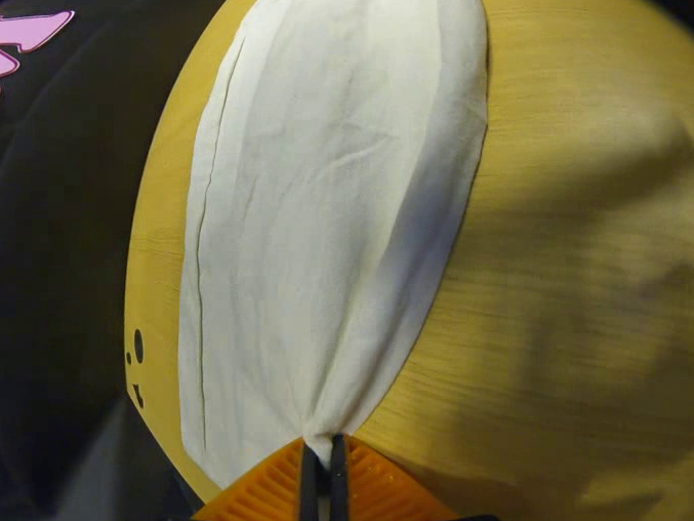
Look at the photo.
Please identify which of the trousers seen at x=332, y=200 and the spot at pixel x=470, y=475 is nearest the camera. -> spot at pixel x=470, y=475
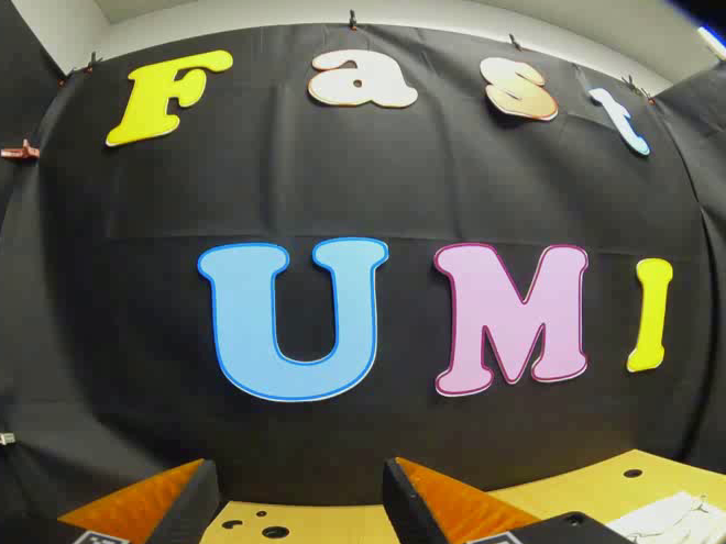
Please identify which of the spot at pixel x=601, y=335 and the spot at pixel x=184, y=473 is nearest the camera. -> spot at pixel x=184, y=473
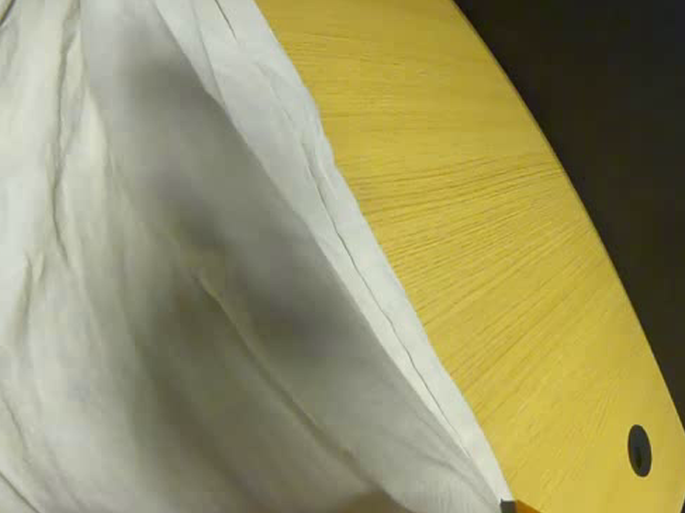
Please identify which of the spot at pixel x=410, y=322 and the worktop seen at x=473, y=217 is nearest the camera. -> spot at pixel x=410, y=322
